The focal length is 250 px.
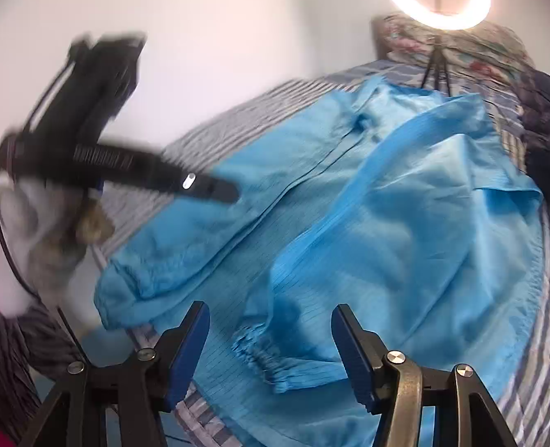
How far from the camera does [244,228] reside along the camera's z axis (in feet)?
0.951

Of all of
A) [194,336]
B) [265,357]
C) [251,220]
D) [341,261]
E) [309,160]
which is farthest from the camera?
[309,160]

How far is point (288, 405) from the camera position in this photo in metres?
0.148

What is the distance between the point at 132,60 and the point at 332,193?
0.255 m

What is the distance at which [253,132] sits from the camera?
0.491m

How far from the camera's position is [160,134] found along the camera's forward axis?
23.34 inches

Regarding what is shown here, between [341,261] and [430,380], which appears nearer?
[430,380]

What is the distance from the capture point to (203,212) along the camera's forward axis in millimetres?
318

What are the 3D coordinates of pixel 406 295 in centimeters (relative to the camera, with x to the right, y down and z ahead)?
(11.2, 5.9, 18.7)

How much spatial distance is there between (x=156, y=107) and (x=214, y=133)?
0.641 ft

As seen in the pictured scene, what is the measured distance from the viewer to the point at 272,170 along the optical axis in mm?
361

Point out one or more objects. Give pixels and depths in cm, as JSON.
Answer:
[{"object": "cuff", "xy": [277, 365], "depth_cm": 16.5}]

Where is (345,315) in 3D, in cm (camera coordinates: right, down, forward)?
(3.0, 3.8, 9.9)

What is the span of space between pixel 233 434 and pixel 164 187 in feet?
0.595

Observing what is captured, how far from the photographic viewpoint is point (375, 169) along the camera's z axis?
0.877 feet

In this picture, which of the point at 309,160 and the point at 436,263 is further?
the point at 309,160

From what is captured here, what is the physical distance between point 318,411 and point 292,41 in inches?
38.83

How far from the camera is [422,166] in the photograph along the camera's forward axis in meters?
0.250
